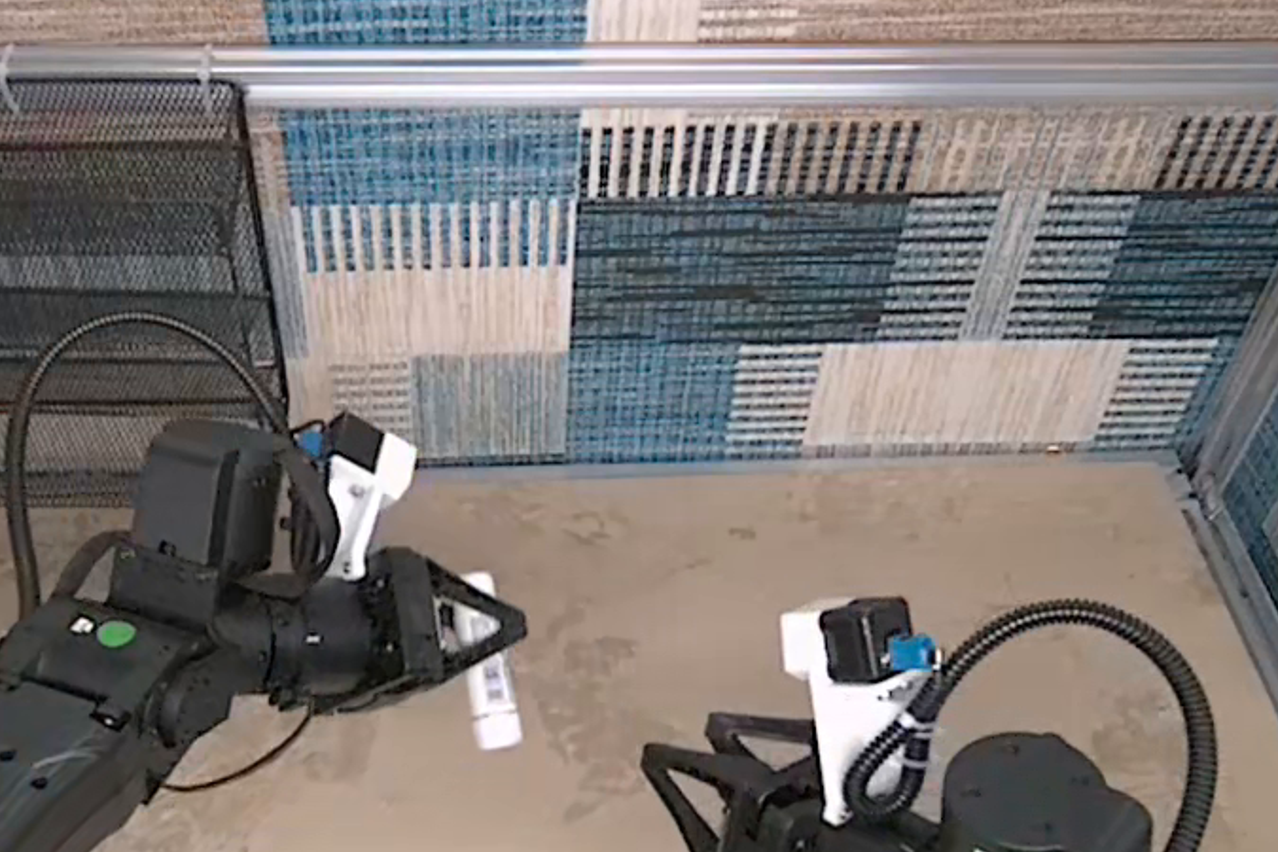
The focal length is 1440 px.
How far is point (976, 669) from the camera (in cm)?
58.4
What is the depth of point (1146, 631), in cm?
55.4
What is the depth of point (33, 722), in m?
0.554
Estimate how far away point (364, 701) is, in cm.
71.7
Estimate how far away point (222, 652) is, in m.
0.610
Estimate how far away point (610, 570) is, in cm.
116.7
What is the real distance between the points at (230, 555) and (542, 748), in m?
0.474
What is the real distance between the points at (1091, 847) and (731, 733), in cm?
22.5
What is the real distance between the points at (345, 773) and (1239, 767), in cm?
64.5
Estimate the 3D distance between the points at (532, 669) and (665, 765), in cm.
42.9
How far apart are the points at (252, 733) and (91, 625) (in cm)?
48.3
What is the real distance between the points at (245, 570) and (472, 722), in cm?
17.0
